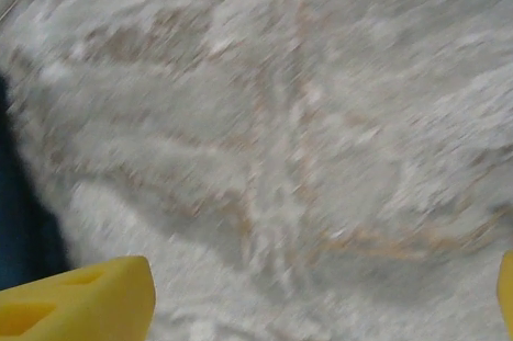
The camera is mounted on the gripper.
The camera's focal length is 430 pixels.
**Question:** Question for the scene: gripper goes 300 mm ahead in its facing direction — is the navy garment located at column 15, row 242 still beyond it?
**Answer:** Nope

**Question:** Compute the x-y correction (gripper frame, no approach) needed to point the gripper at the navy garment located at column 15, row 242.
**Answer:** Left 239 mm / down 162 mm

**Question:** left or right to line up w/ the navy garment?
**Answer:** left

